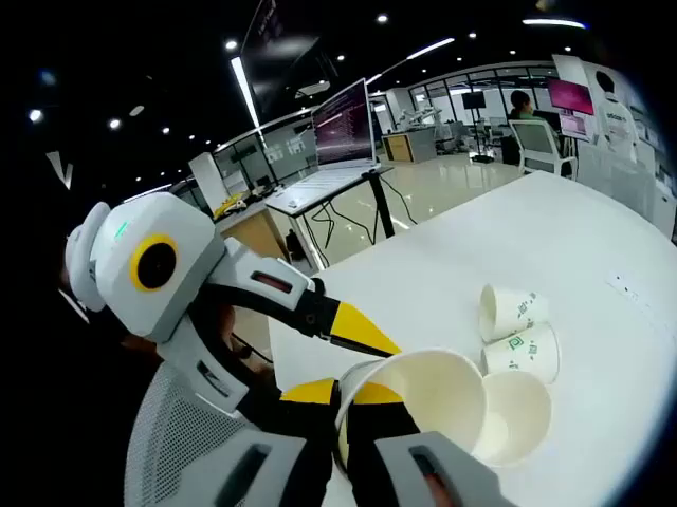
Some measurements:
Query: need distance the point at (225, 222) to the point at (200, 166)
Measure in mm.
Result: My estimate is 4118 mm.
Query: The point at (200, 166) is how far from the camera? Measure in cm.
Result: About 423.6 cm from the camera.
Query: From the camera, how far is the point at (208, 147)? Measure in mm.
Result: 4246 mm, roughly.
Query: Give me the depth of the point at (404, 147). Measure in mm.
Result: I'd say 3856 mm.
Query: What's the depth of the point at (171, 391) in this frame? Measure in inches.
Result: Roughly 6.6 in.
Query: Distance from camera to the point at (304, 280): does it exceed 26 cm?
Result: Nope
